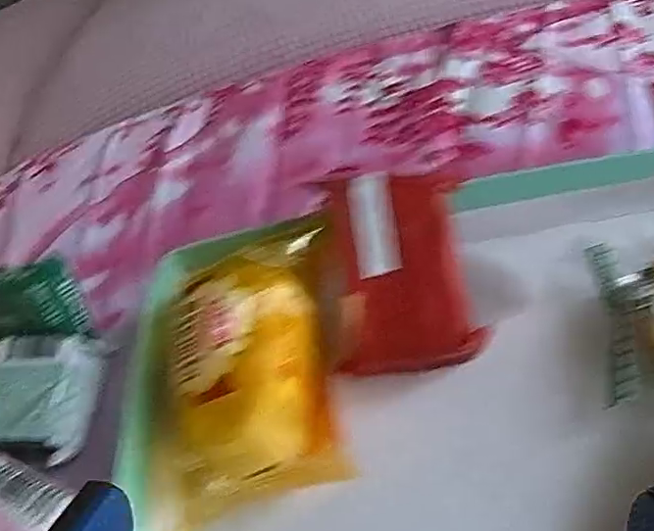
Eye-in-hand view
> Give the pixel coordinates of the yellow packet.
(x=246, y=379)
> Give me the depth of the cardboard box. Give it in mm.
not visible
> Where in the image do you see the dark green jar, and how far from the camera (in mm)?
not found
